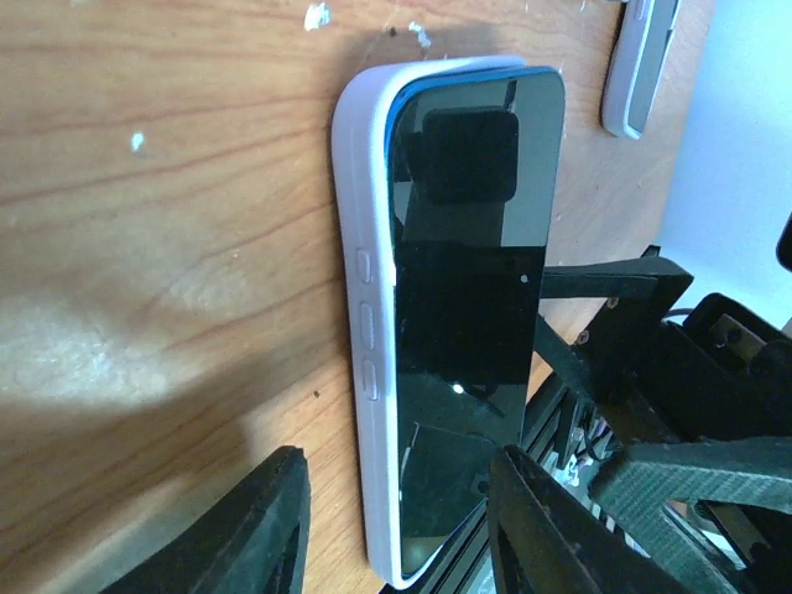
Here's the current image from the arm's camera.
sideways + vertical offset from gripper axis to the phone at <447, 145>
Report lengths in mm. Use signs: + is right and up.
[9, 59]
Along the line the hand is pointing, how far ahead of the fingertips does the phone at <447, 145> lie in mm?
30
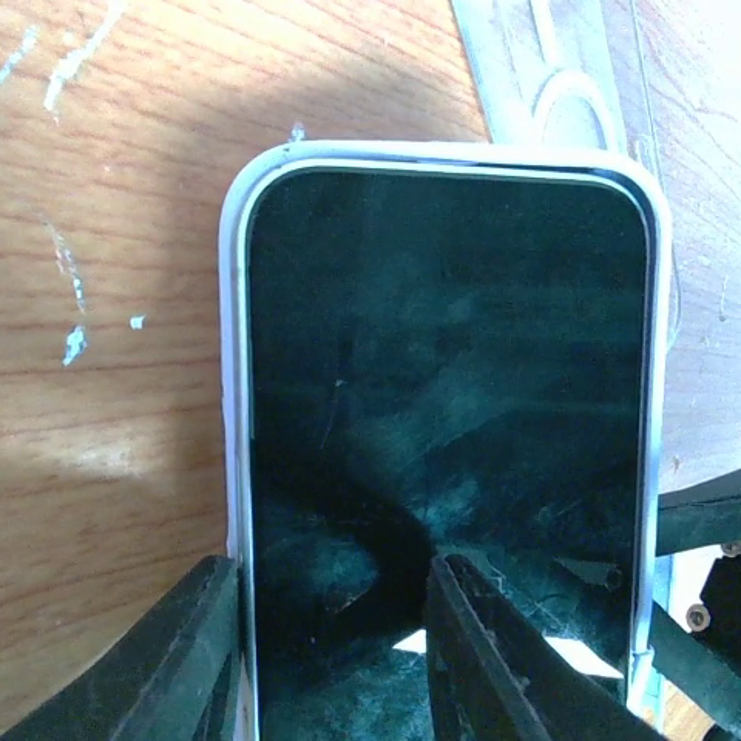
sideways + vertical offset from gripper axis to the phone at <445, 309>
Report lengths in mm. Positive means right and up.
[18, 40]
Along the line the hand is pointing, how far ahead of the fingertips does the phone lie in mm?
21
